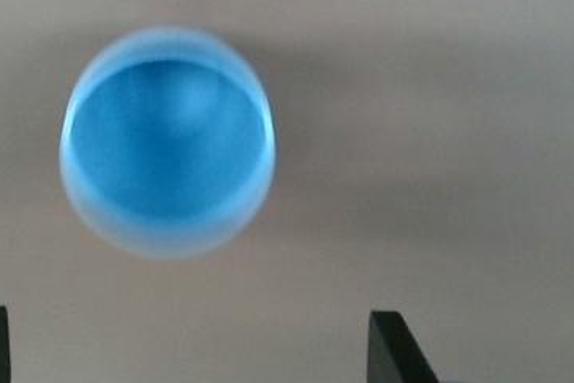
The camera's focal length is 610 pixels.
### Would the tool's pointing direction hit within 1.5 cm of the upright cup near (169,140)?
nope

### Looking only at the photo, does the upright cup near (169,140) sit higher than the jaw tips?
yep

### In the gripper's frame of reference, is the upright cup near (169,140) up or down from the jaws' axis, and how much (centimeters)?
2.1 cm up

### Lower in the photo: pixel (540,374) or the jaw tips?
pixel (540,374)

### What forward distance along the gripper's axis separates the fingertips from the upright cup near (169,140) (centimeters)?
~15.9 cm

